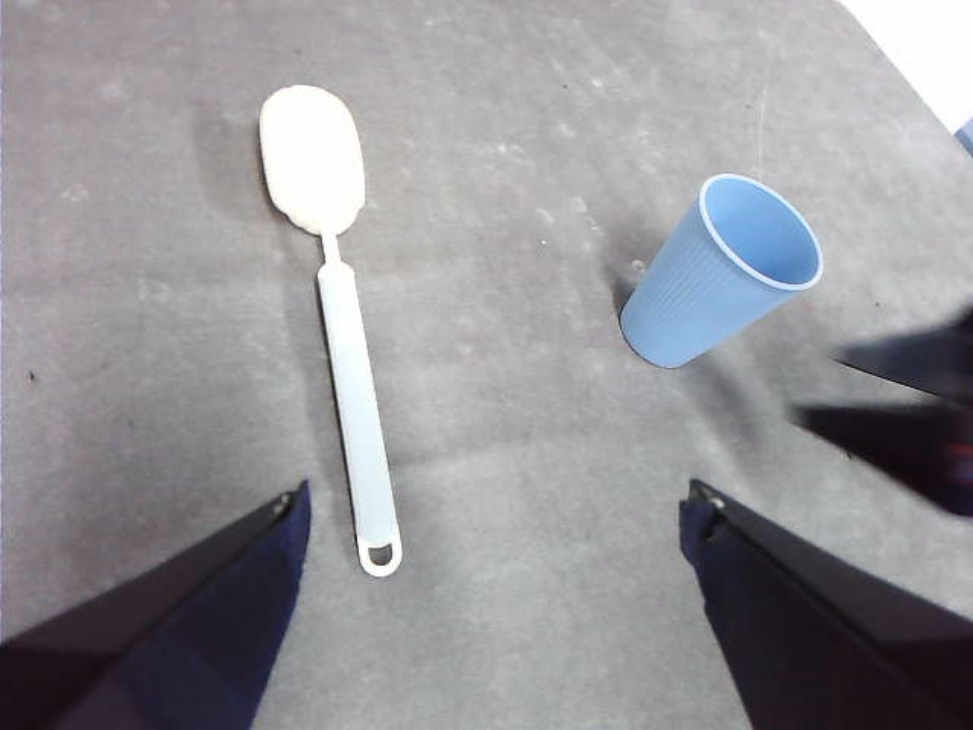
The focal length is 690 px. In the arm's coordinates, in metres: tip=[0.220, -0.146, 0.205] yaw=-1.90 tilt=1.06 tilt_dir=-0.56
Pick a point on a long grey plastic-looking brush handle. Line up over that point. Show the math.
Long grey plastic-looking brush handle: at (376, 525)
Spot straight below the gripper: (316, 710)
Gap right in the picture ≈ 0.013 m
Gap up in the picture ≈ 0.074 m
Picture right, in the arm's axes = (cos(yaw), sin(yaw)) = (cos(-1.90), sin(-1.90)) = (-0.323, -0.946)
Picture up, in the arm's axes = (-sin(yaw), cos(yaw)) = (0.946, -0.323)
Move = gap right × picture right + gap up × picture up = 0.013 × (-0.323, -0.946) + 0.074 × (0.946, -0.323) = (0.066, -0.036) m
Target = tip + move = (0.220, -0.146) + (0.066, -0.036) = (0.286, -0.182) m
Length of the move = √(0.066² + (-0.036)²) = 0.075 m
Lined up already (within 0.02 m)? 0.075 ≥ 0.02, so no
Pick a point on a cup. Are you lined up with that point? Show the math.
Cup: at (721, 295)
Spot straight below the gripper: (316, 710)
Gap right in the picture ≈ 0.180 m
Gap up in the picture ≈ 0.213 m
Picture right, in the arm's axes = (cos(yaw), sin(yaw)) = (cos(-1.90), sin(-1.90)) = (-0.323, -0.946)
Picture up, in the arm's axes = (-sin(yaw), cos(yaw)) = (0.946, -0.323)
Move = gap right × picture right + gap up × picture up = 0.180 × (-0.323, -0.946) + 0.213 × (0.946, -0.323) = (0.143, -0.239) m
Target = tip + move = (0.220, -0.146) + (0.143, -0.239) = (0.363, -0.385) m
Length of the move = √(0.143² + (-0.239)²) = 0.279 m
Lined up (within 0.02 m)? 0.279 ≥ 0.02, so no
